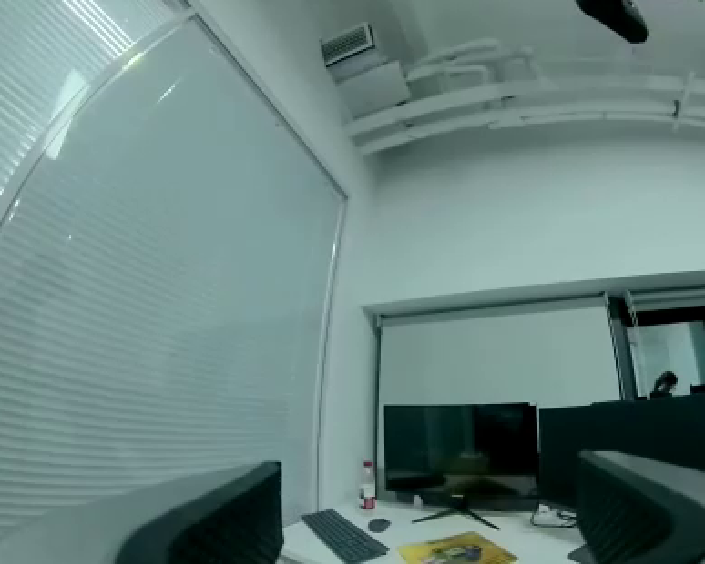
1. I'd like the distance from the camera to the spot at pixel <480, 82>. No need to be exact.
1.4 metres.
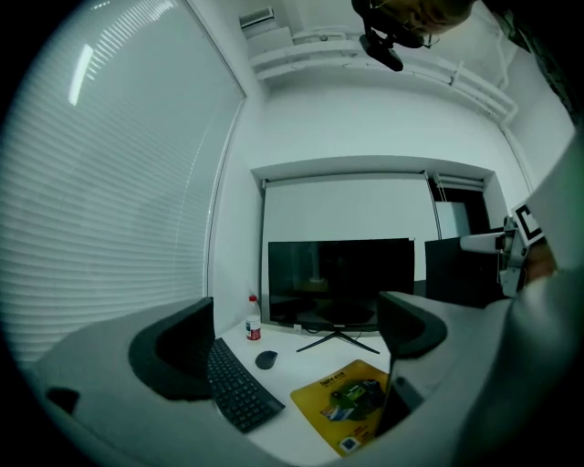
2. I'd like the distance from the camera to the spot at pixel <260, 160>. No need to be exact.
0.9 metres.
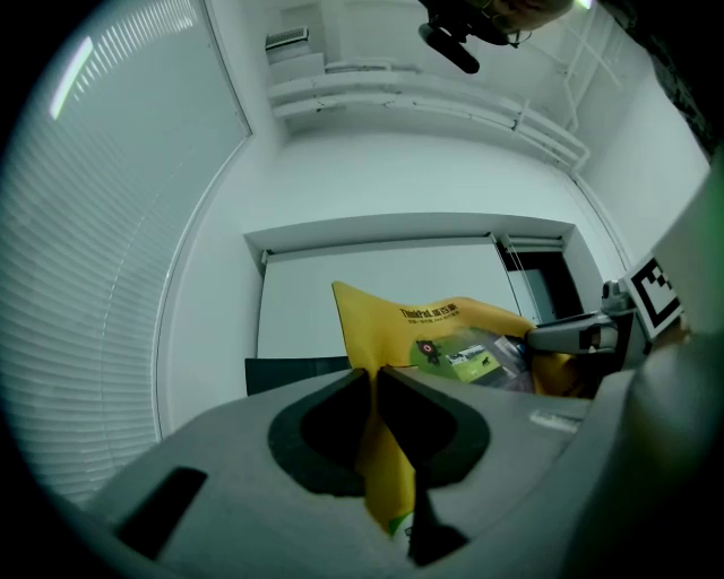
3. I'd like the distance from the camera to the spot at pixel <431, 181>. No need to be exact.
0.7 metres.
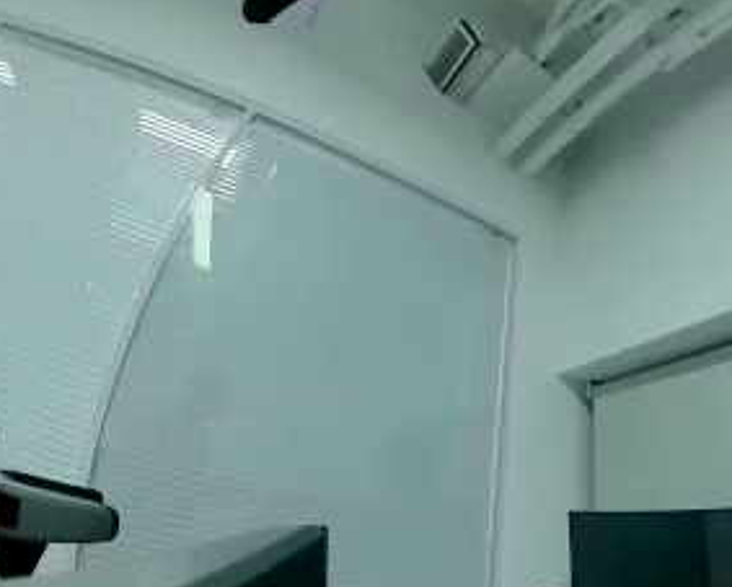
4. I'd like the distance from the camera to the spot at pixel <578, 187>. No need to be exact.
1.8 metres.
